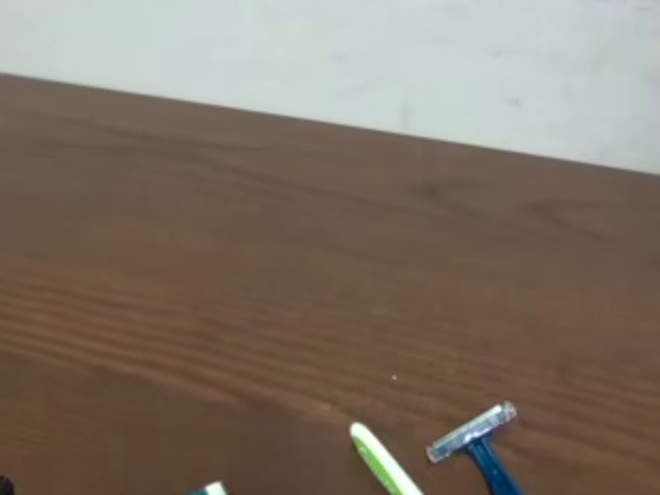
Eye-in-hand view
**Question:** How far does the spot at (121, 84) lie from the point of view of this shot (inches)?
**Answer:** About 25 in

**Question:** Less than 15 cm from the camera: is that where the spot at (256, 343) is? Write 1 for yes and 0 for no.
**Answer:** 0

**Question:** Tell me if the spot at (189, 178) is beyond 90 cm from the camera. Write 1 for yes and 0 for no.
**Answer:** 0

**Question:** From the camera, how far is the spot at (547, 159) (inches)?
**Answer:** About 23 in

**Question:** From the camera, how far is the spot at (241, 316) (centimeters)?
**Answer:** About 39 cm

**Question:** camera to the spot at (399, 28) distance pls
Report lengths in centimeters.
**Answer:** About 57 cm

